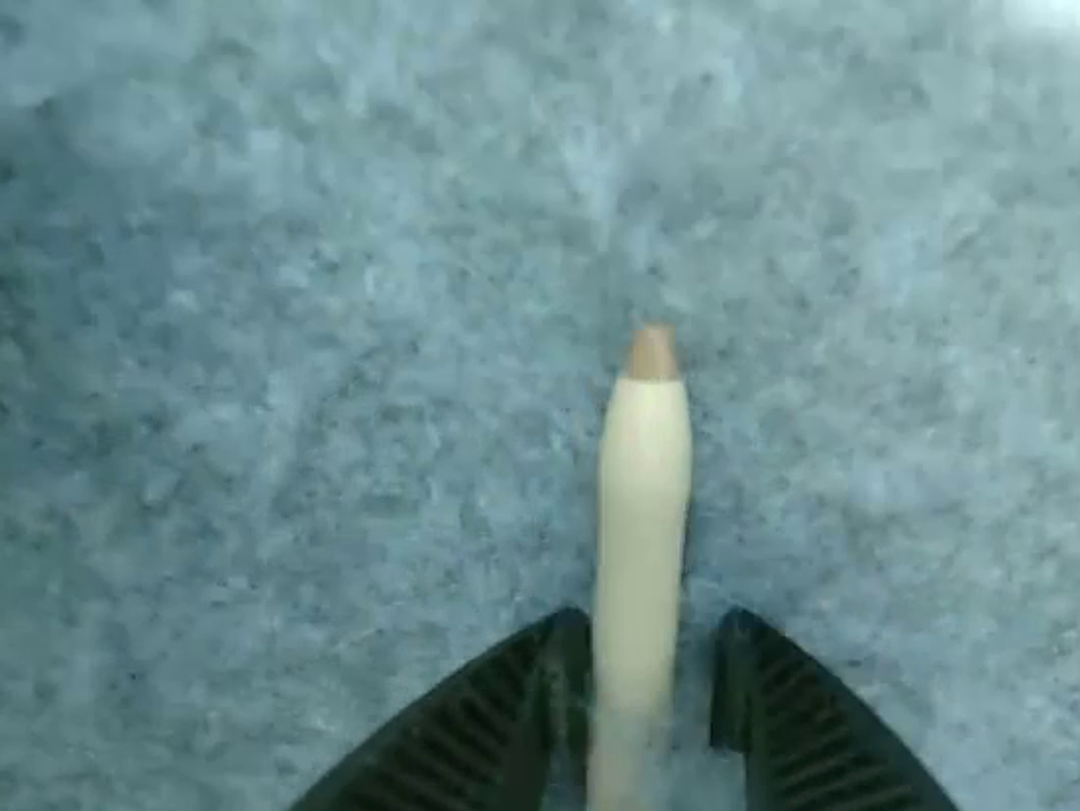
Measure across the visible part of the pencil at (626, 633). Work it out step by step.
True span ~ 1.1 cm
Edge pixels: (592, 631), (676, 636)
Span in the image = sqrt((676 - 592)**2 + (636 - 631)**2) = 84 px
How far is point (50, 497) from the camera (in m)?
0.114
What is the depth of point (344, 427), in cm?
10.9
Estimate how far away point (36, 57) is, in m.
0.094
